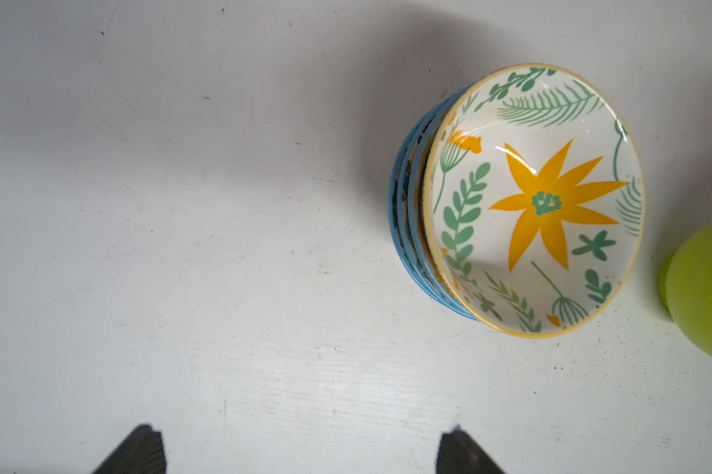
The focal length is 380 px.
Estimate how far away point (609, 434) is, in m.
0.305
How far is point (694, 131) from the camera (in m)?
0.311
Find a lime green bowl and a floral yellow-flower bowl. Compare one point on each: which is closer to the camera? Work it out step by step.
Lime green bowl: at (694, 271), depth ~ 26.8 cm
Floral yellow-flower bowl: at (532, 193), depth ~ 22.7 cm
Comparison: 22.7 < 26.8
Answer: floral yellow-flower bowl
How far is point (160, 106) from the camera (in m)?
0.236
